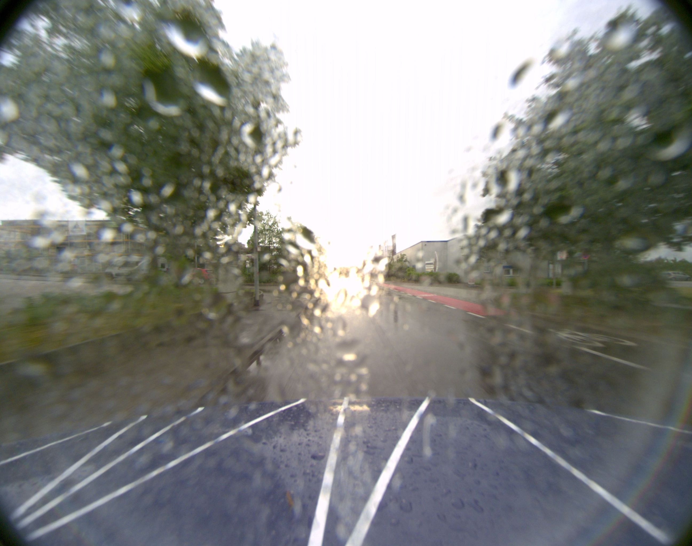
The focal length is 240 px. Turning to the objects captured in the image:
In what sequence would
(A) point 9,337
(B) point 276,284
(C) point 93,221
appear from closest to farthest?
(A) point 9,337 < (B) point 276,284 < (C) point 93,221

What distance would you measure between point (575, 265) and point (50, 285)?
48.7 m

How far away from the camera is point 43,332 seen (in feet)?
13.4

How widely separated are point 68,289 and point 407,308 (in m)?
19.4

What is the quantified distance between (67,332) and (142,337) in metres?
1.09

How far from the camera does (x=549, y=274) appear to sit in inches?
1151

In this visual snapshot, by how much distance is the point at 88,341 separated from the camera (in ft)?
13.1

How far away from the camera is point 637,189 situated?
192 inches

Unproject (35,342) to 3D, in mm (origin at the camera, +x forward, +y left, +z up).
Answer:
(3654, 4685, -1010)

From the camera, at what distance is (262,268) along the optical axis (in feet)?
102

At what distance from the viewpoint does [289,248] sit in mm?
31445

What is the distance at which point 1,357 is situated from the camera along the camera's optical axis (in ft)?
10.3

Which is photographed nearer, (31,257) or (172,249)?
(172,249)

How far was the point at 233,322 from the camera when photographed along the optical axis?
25.1ft

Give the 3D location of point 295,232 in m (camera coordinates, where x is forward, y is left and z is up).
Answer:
(34.59, 7.38, 6.18)

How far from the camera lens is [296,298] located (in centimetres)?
1543

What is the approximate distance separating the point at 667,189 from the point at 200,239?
16324 millimetres

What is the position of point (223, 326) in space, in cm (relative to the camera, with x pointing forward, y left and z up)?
(727, 370, -151)

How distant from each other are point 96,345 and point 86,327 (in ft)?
3.00

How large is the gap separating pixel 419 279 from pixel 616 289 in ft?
83.3

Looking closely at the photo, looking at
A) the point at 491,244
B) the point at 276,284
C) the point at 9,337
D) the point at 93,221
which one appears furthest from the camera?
the point at 93,221

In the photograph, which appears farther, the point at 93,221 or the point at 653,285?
the point at 93,221

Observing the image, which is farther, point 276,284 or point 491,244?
point 276,284
